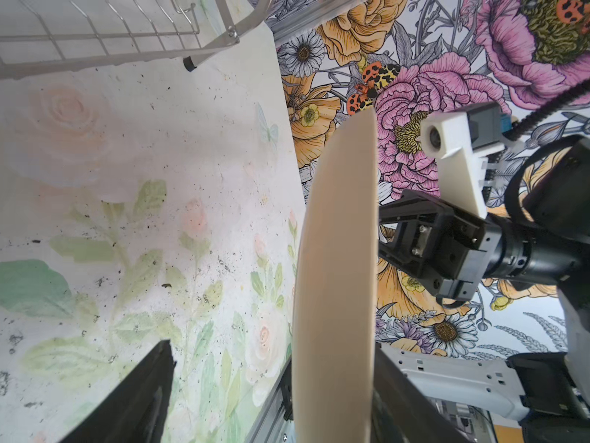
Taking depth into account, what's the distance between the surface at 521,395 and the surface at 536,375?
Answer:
3.4 cm
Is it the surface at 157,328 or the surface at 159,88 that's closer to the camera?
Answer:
The surface at 157,328
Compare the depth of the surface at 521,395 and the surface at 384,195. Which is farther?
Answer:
The surface at 384,195
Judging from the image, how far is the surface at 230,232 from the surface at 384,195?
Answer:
51.3 cm
